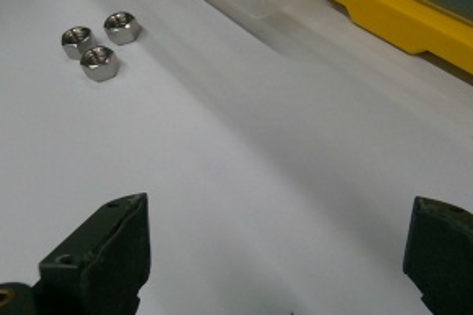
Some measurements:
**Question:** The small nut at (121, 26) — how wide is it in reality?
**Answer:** 0.024 m

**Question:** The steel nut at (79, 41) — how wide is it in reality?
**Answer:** 0.023 m

